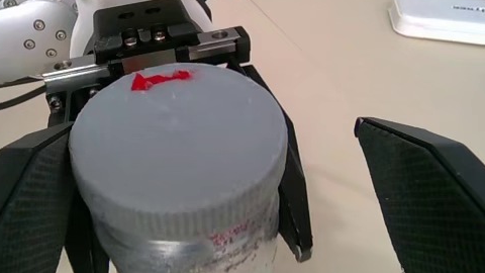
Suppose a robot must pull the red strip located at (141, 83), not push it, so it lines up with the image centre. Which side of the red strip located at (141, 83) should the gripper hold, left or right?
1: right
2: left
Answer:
1: right
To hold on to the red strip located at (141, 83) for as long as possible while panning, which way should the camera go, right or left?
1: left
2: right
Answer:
1: left
